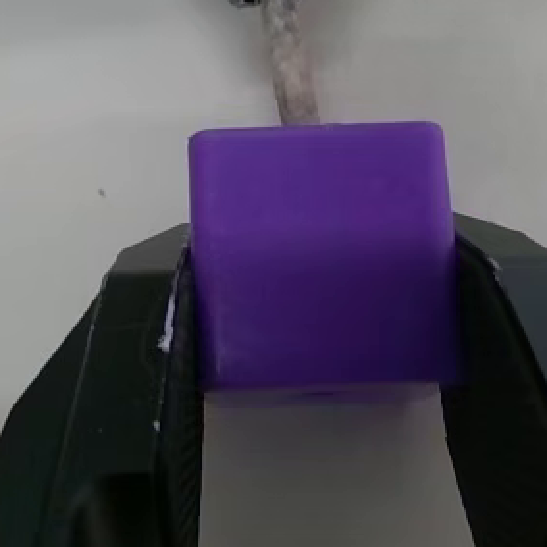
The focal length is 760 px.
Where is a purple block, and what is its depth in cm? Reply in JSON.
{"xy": [320, 222], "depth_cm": 8.1}
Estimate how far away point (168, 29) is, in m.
0.12
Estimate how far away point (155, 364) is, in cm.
6.6
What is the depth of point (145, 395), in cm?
6.4
